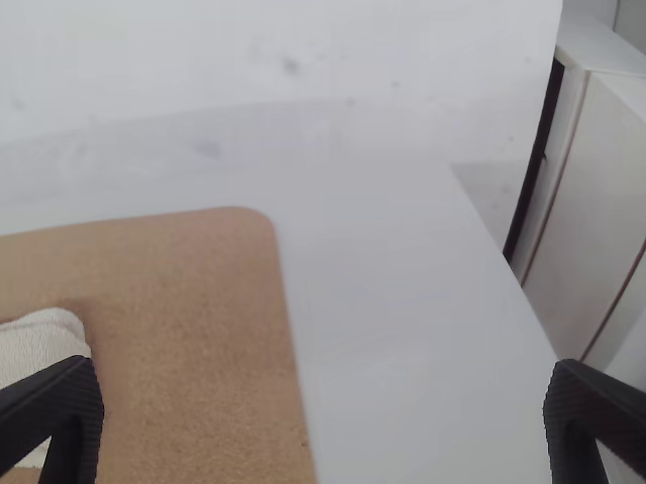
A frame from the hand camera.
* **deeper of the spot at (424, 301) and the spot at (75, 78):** spot at (75, 78)
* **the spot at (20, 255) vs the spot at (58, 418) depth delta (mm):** 347
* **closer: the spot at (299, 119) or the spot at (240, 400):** spot at (240, 400)
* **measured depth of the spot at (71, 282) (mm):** 405
